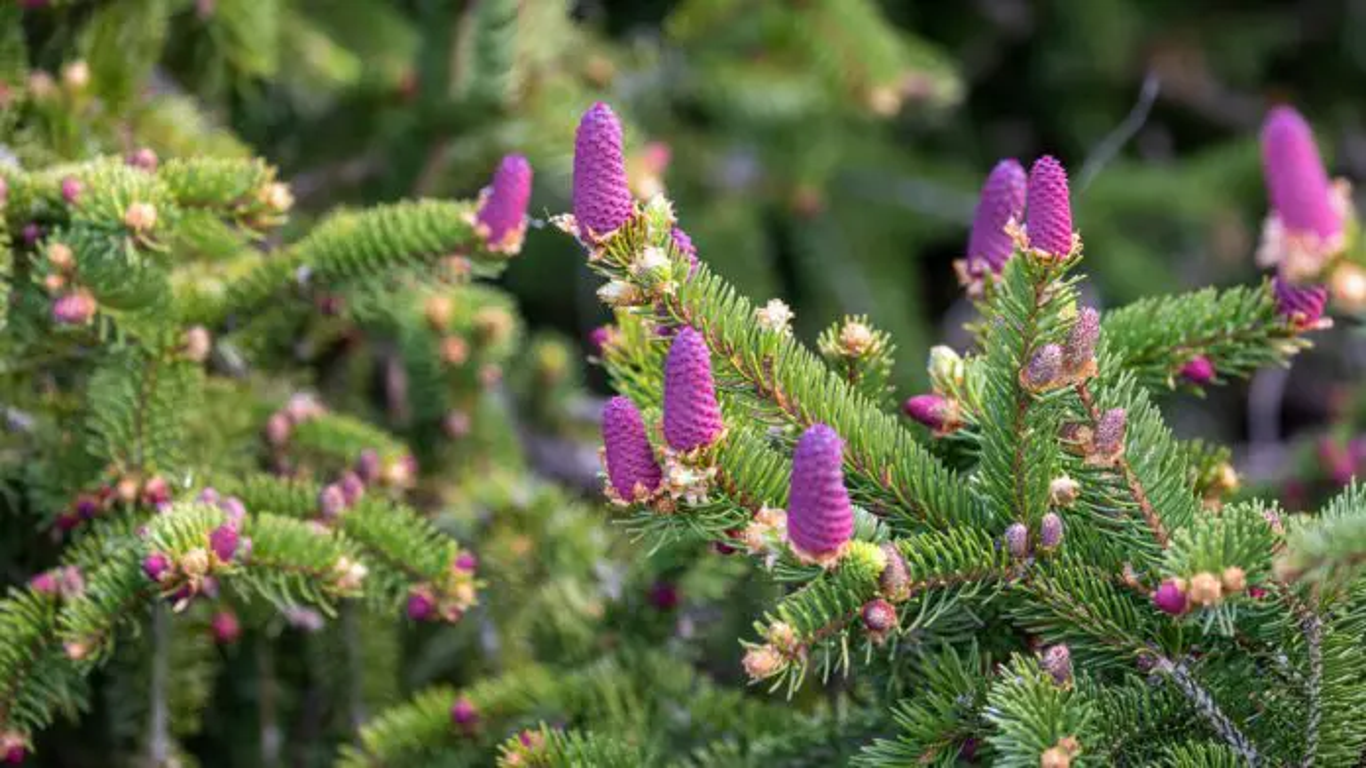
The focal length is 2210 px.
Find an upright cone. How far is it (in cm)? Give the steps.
Position in the image: (819, 495)
Edge pixels: (819, 425), (819, 560)
Size in pixels = 560 − 425 = 135 px
Physical size ≈ 3.9 cm
Depth = focal length × physical size ÷ size in pixels = 2210 × 3.9 ÷ 135 = 63.8 cm
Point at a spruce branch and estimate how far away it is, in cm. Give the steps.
Position in the image: (791, 384)
Edge pixels: (615, 234), (960, 521)
Size in pixels = √((960 − 615)² + (521 − 234)²) = 449 px
Physical size ≈ 14.2 cm
Depth = focal length × physical size ÷ size in pixels = 2210 × 14.2 ÷ 449 = 69.9 cm
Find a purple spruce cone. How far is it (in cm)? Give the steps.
Position in the image: (599, 173)
Edge pixels: (597, 103), (601, 236)
Size in pixels = √((601 − 597)² + (236 − 103)²) = 133 px
Physical size ≈ 4.1 cm
Depth = focal length × physical size ÷ size in pixels = 2210 × 4.1 ÷ 133 = 68.1 cm
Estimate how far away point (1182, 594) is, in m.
0.631
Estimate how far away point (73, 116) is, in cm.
93.2
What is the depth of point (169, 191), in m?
0.804
